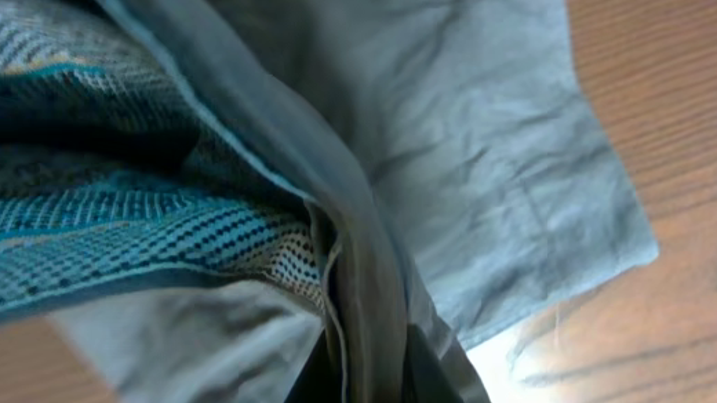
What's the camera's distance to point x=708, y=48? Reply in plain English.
It's 21.5cm away.
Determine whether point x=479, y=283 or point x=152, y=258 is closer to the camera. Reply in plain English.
It's point x=152, y=258.
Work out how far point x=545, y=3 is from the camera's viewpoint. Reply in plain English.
It's about 21.0cm away.
